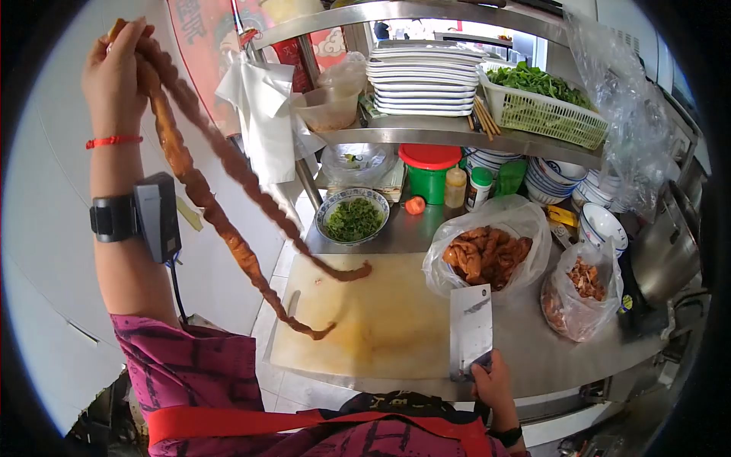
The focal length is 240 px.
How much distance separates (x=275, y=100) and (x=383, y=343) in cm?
57.4

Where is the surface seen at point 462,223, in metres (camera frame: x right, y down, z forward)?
(0.219, -0.025, 0.467)

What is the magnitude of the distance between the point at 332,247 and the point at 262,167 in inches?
13.44

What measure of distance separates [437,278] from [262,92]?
21.83 inches

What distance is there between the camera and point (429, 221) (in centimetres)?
77.4

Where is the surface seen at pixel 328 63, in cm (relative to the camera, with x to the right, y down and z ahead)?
(-10.9, -59.1, 63.8)

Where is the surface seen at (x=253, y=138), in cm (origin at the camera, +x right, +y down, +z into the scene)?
(-21.9, -19.9, 41.7)

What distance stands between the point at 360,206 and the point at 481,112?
43.2cm

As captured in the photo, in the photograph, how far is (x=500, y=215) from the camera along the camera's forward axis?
0.423 m

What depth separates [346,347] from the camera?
0.499 m

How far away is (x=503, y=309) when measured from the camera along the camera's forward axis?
0.446m

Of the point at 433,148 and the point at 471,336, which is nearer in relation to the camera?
the point at 471,336

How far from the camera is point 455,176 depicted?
1.812 feet

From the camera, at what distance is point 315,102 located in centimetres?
52.5

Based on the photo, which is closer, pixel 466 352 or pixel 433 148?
pixel 466 352

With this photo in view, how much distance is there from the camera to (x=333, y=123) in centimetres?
48.4

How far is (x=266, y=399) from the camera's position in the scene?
1047 mm

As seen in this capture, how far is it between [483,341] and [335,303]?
0.356 metres

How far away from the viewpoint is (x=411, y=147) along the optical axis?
648mm

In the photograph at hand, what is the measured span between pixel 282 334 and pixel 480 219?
540 millimetres
